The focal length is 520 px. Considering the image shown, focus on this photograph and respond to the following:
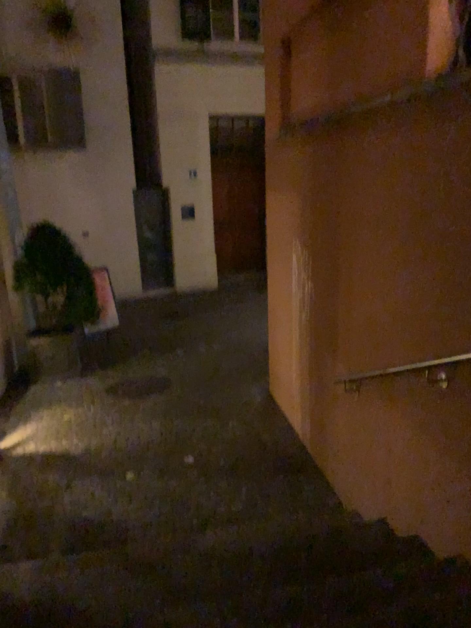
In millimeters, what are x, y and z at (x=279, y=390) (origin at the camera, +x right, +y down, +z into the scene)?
(410, 753, 4746)

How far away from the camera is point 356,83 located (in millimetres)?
2949

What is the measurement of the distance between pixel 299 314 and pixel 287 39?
2183mm

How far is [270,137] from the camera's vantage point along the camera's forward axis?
4391mm

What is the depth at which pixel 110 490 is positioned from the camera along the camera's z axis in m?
3.77

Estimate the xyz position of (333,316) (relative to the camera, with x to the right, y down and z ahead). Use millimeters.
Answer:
(625, 59, 3299)

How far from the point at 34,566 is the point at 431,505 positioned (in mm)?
1971

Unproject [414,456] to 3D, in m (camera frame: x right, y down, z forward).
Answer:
(0.83, 0.69, 2.42)

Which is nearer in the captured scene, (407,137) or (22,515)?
(407,137)

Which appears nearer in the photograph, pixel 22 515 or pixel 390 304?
pixel 390 304

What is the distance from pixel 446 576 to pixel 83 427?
3.58 meters

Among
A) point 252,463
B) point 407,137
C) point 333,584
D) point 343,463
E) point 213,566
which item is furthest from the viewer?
point 252,463

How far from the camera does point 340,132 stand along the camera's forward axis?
3.01 metres

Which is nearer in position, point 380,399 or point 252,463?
point 380,399

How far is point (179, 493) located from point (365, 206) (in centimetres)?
234

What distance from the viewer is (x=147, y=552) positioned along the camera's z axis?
2777 mm

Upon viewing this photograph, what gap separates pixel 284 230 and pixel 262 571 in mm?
2616

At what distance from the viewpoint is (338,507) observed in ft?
10.8

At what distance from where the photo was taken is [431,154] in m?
2.13

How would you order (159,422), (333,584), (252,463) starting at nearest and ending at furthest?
1. (333,584)
2. (252,463)
3. (159,422)

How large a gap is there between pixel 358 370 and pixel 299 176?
154 cm

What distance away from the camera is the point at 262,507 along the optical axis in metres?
3.43

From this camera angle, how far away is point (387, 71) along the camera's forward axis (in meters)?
2.61
